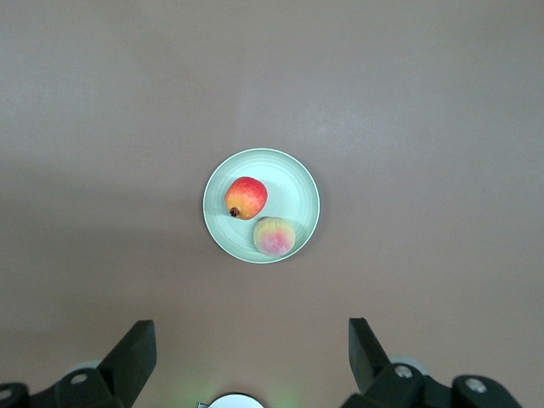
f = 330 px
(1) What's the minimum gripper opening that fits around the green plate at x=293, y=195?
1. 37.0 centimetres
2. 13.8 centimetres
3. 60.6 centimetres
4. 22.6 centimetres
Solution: 4
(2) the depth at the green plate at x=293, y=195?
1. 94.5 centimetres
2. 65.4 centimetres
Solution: 2
